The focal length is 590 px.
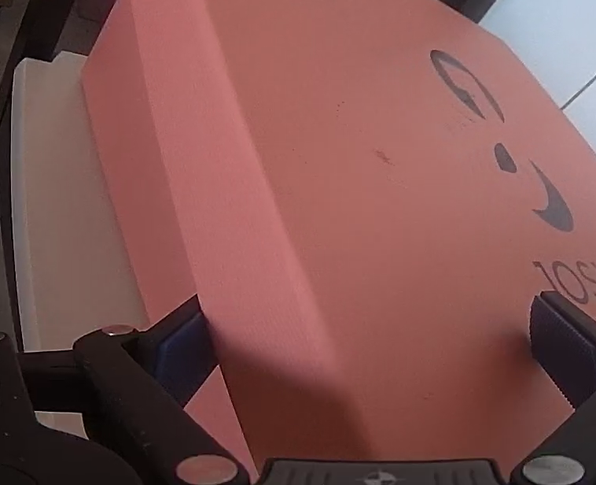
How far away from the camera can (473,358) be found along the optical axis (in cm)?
12.3

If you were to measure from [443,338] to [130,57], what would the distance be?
0.234 m

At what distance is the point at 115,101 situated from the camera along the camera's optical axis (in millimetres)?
295

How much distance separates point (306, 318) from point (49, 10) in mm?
302

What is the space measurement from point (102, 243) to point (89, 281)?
0.024 m

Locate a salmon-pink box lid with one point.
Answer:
[372,136]

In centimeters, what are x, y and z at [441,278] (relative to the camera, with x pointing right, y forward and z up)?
(3.3, 13.4, -0.9)

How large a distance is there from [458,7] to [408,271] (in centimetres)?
39.3

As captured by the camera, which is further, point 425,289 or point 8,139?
point 8,139

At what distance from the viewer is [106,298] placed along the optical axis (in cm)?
26.0

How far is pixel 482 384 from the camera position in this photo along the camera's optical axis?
0.391ft

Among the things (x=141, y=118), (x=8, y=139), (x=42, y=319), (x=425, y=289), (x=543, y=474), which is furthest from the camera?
(x=8, y=139)

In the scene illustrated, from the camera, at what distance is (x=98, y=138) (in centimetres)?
30.4

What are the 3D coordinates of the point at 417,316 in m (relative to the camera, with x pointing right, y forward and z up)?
(0.025, 0.121, -0.016)

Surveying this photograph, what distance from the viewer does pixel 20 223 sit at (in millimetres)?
263

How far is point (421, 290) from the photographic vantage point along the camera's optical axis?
128 millimetres

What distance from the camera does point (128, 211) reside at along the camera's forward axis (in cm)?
27.7
